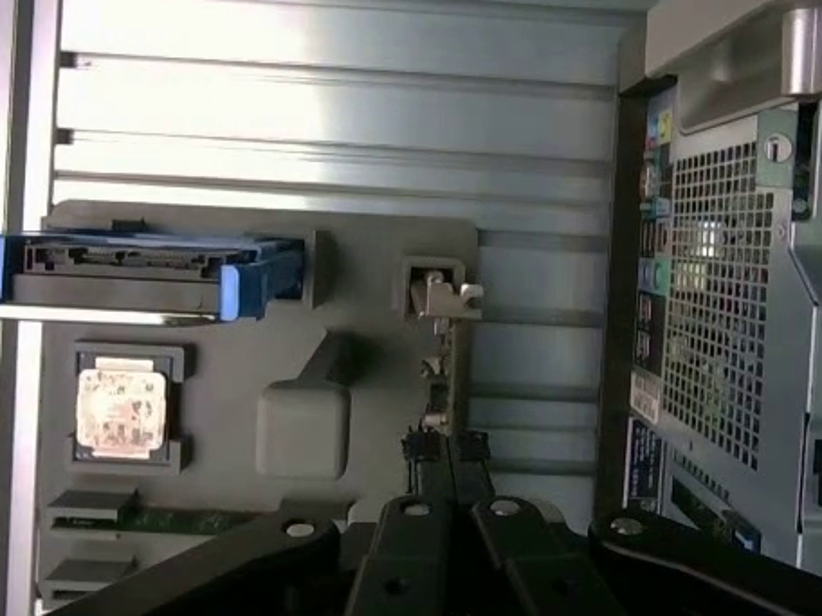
The physical width of the processor chip at (121, 400) comes out to 4.4 cm.
By my estimate, the processor chip at (121, 400) is 34.8 cm from the camera.
